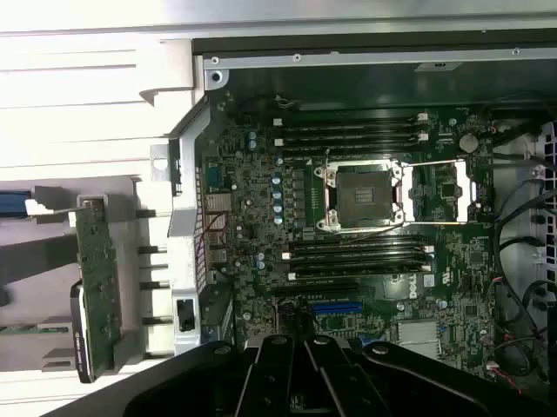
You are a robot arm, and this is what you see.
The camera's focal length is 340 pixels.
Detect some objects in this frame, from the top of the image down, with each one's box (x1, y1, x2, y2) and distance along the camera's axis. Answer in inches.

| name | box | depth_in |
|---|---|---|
| green computer motherboard | [201, 108, 495, 376] | 14.2 |
| black memory slot | [283, 118, 413, 132] | 13.9 |
| black cable | [493, 153, 557, 172] | 14.9 |
| black cable | [493, 189, 557, 334] | 12.8 |
| black cable | [500, 236, 545, 251] | 14.9 |
| black memory slot | [296, 264, 423, 281] | 14.3 |
| black cable | [522, 280, 557, 308] | 14.6 |
| black memory slot | [272, 281, 359, 297] | 14.3 |
| blue plastic part | [312, 301, 363, 314] | 14.4 |
| blue plastic part | [359, 334, 386, 348] | 14.4 |

